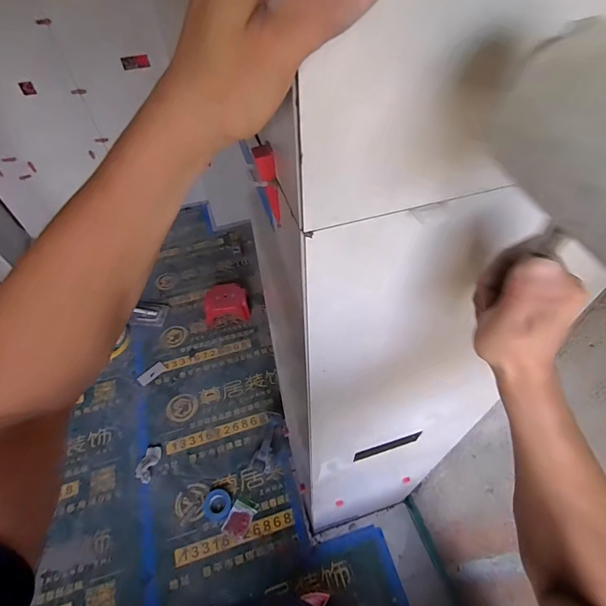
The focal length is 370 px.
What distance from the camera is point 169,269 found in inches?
100.07

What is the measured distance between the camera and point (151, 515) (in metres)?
1.624

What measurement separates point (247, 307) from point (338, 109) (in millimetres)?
2087

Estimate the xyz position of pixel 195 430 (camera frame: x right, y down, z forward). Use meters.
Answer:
(-0.548, 0.650, 1.882)

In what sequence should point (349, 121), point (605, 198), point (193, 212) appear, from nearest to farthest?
1. point (605, 198)
2. point (349, 121)
3. point (193, 212)

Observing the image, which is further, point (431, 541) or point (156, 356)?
point (156, 356)

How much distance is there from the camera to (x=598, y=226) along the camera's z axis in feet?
0.479

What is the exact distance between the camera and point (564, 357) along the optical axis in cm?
63.2

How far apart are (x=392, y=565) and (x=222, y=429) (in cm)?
96.7

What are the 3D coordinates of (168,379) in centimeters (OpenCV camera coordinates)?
(-73.7, 42.0, 202.5)

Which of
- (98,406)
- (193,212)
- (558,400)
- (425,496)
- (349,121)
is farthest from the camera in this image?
(193,212)

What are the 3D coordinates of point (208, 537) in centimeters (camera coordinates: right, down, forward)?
(-40.8, 101.2, 159.2)

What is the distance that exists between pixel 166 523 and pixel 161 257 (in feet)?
5.154

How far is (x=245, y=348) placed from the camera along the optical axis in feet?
7.199

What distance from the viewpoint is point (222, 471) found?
1758 mm

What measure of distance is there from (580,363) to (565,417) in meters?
0.388

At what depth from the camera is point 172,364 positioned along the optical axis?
2080mm

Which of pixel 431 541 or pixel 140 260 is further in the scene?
pixel 431 541

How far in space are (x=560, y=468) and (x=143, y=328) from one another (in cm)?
220.0

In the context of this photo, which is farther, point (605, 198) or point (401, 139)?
point (401, 139)

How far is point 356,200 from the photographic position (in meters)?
0.266

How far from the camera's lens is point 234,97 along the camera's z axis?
0.176m

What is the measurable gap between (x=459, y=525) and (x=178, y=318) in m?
1.770
